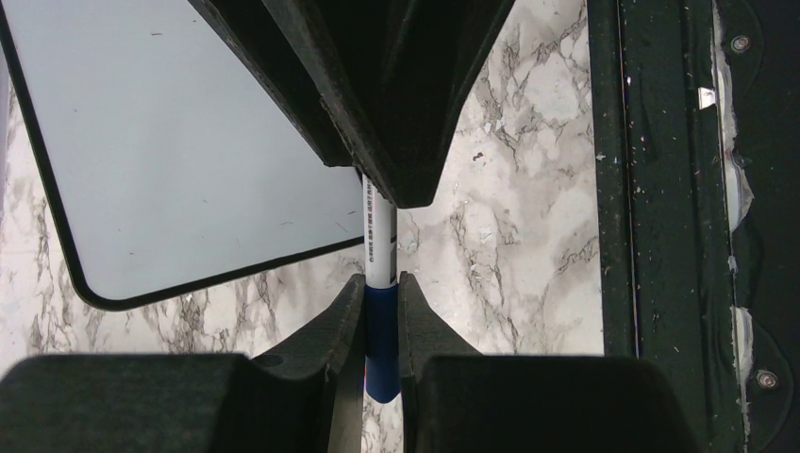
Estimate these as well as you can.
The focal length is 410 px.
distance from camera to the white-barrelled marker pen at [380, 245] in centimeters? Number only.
12.1
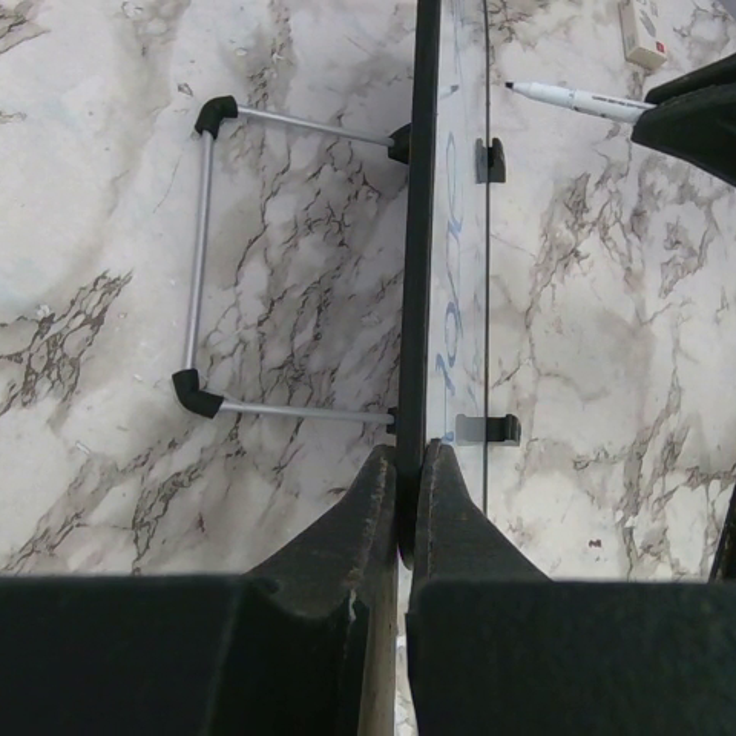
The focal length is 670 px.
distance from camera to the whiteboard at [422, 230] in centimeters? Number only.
14.1
